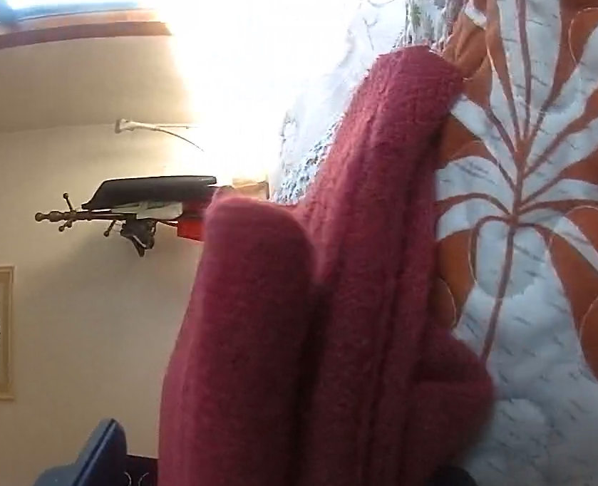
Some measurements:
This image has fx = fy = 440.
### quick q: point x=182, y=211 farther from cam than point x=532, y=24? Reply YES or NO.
YES

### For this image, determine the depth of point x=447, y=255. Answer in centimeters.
10.3 cm

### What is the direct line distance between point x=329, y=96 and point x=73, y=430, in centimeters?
249.1 cm

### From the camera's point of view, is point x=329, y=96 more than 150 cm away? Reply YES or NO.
NO

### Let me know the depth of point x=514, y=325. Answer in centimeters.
9.2 cm

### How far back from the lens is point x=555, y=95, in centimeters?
8.3 cm

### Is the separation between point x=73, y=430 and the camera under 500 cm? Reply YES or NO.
YES

